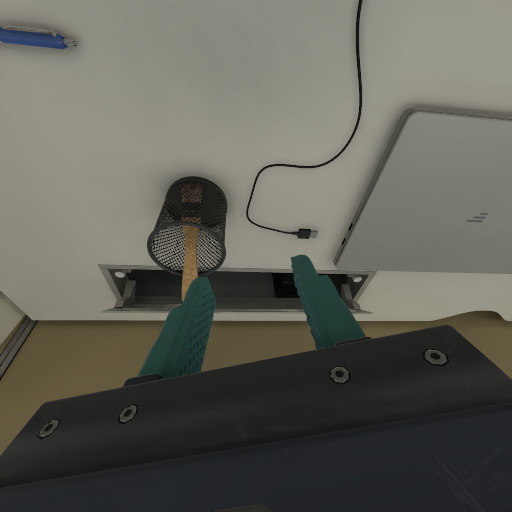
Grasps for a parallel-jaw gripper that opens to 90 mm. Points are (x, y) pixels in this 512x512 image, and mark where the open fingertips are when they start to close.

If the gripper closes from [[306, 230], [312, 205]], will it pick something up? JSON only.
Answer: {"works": false, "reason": "finger_hits_object"}

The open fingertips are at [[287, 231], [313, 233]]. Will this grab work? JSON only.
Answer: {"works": false, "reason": "slips"}

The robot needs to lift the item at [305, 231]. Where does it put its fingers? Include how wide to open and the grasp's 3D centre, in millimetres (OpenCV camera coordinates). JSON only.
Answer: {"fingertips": [[298, 242], [302, 222]], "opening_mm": 41, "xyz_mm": [68, -36, 375]}

